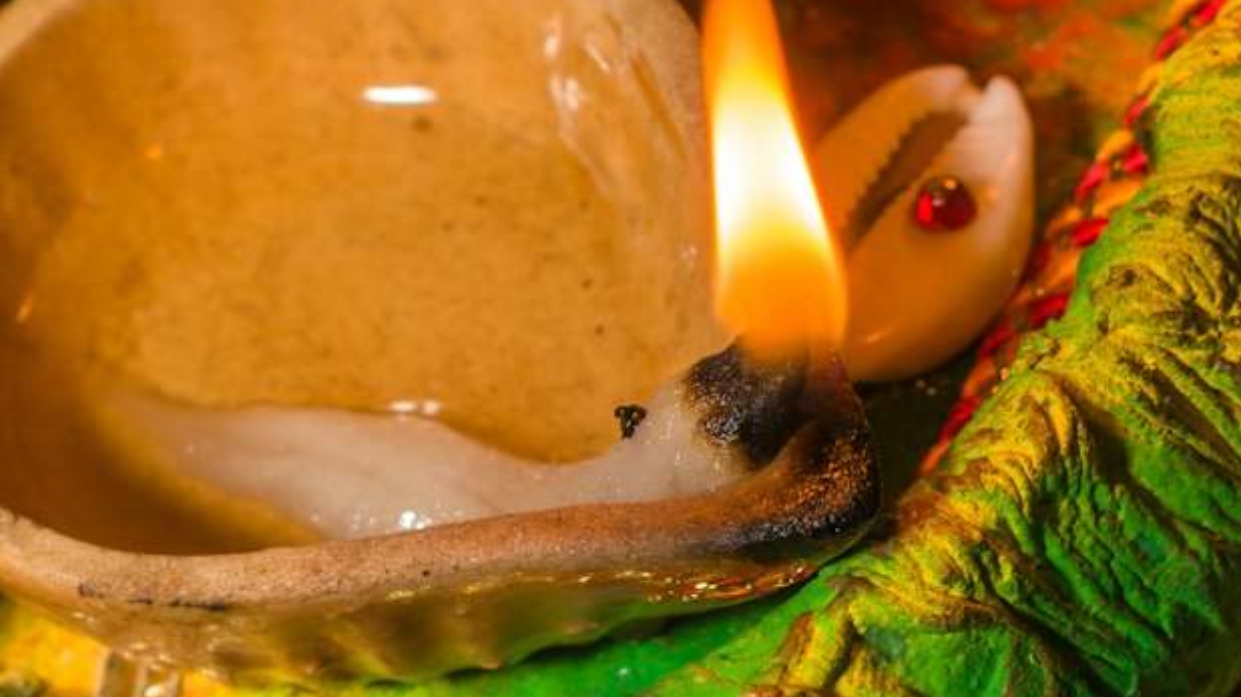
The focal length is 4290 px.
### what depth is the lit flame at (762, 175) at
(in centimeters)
24.9

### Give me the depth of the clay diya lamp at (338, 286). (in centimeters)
27.9

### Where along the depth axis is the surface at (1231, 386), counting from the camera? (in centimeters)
24.3

